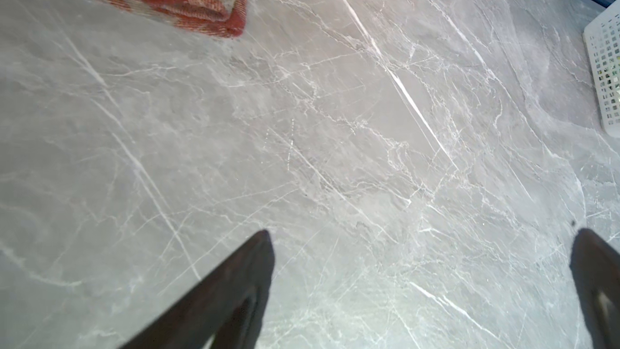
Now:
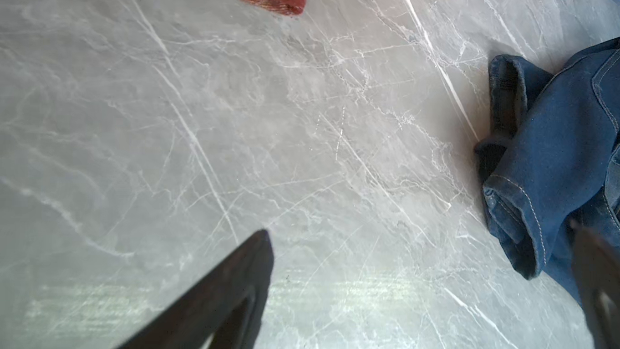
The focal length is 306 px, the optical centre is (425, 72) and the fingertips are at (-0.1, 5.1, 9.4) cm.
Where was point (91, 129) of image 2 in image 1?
[29, 166]
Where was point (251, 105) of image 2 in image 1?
[195, 126]
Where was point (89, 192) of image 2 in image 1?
[31, 227]
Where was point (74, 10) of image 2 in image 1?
[6, 54]
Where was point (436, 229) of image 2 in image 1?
[397, 226]
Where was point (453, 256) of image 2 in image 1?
[416, 250]
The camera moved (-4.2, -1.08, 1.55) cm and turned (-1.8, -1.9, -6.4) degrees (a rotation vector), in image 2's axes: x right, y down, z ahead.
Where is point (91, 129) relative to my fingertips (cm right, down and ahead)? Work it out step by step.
Match in image 1: (29, 166)
Lens distortion: small
Corrected for the turn = (29, 166) rotated by (1.8, 1.9, 6.4) degrees = (51, 110)
Parallax in x = 51 - 91 = -40 px
Pixels from centre = 51 - 425 = -374 px
Depth = (focal length * move right - pixels from centre * move ahead) / parallax = (306 * (-4.2) - (-374) * 1.55) / (-40) = (-1285.2 - (-579.7)) / (-40) = -705.5 / (-40) = 17.6 cm
Right of the camera: about -19.3 cm
Down from the camera: about 3.1 cm
From the fingertips = (right, down, depth) - fingertips = (-19.3, 3.1, 17.6) - (-0.1, 5.1, 9.4) = (-19.2, -2.0, 8.2) cm
Between the fingers? no
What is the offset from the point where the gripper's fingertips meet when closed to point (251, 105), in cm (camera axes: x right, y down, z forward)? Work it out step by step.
Match in image 1: (195, 126)
Lens distortion: small
Corrected for the turn = (195, 126) rotated by (1.8, 1.9, 6.4) degrees = (207, 90)
Parallax in x = 207 - 251 = -44 px
Pixels from centre = 207 - 425 = -218 px
Depth = (focal length * move right - pixels from centre * move ahead) / parallax = (306 * (-4.2) - (-218) * 1.55) / (-44) = (-1285.2 - (-337.9)) / (-44) = -947.3 / (-44) = 21.5 cm
Right of the camera: about -12.2 cm
Down from the camera: about 2.1 cm
From the fingertips = (right, down, depth) - fingertips = (-12.2, 2.1, 21.5) - (-0.1, 5.1, 9.4) = (-12.1, -3.0, 12.1) cm
Between the fingers? no
